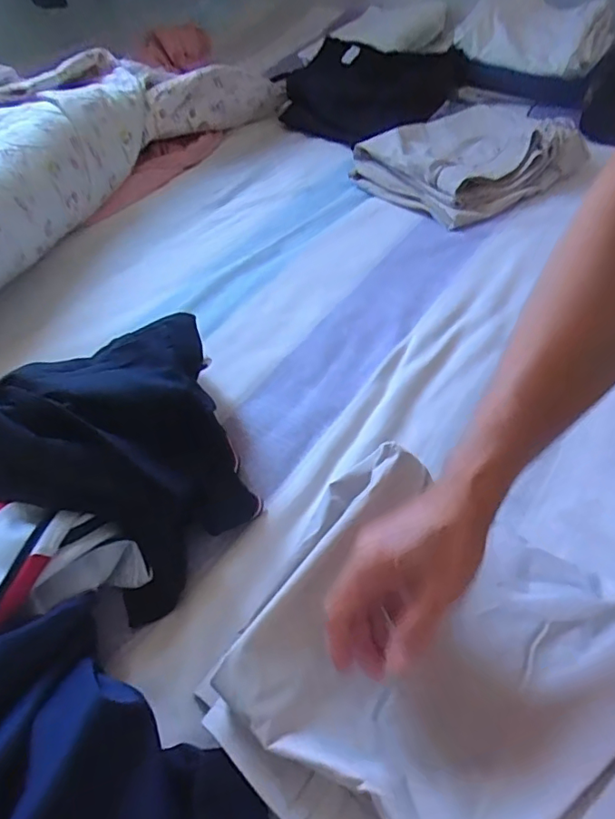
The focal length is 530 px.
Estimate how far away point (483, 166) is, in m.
0.793
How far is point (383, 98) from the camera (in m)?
0.924
